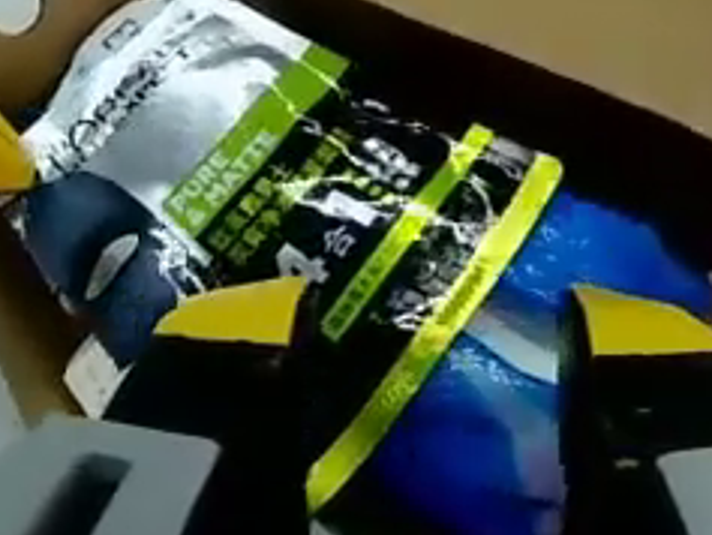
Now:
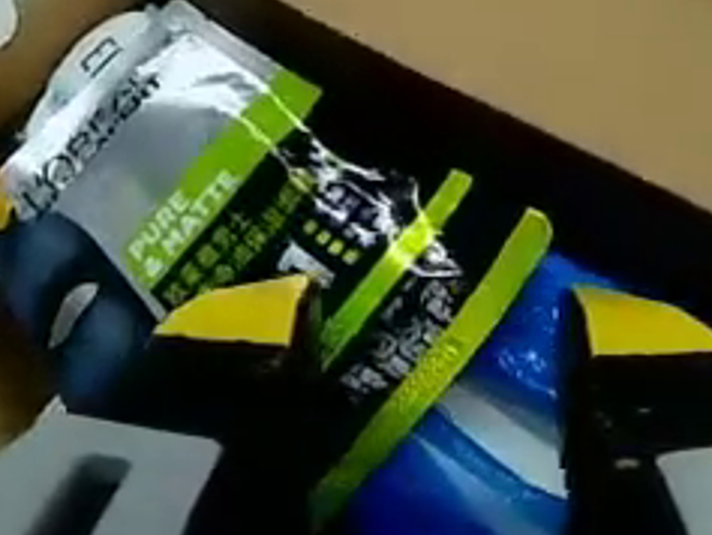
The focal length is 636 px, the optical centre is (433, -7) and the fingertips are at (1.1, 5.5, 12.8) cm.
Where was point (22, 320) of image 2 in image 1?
[54, 276]
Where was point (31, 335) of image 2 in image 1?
[65, 289]
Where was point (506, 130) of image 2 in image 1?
[519, 75]
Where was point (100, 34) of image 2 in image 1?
[121, 16]
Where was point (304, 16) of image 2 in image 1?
out of view
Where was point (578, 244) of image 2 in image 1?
[584, 178]
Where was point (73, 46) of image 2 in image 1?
[95, 27]
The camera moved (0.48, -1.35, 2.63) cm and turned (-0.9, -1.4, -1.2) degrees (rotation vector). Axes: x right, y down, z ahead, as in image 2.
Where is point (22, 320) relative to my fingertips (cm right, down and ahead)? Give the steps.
In image 1: (54, 276)
Lens distortion: too large to triangulate
Depth ≈ 13.9 cm
Right of the camera ≈ -12.0 cm
Down from the camera ≈ 9.6 cm
From the fingertips = (right, down, depth) - fingertips = (-12.0, 9.6, 13.9) - (1.1, 5.5, 12.8) = (-13.1, 4.1, 1.1) cm
Would closing now pinch that exact spot? no
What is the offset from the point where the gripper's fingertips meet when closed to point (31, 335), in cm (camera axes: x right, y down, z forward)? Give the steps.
In image 1: (65, 289)
Lens distortion: too large to triangulate
Depth ≈ 13.6 cm
Right of the camera ≈ -11.6 cm
Down from the camera ≈ 9.8 cm
From the fingertips = (right, down, depth) - fingertips = (-11.6, 9.8, 13.6) - (1.1, 5.5, 12.8) = (-12.7, 4.3, 0.8) cm
Would closing now pinch that exact spot? no
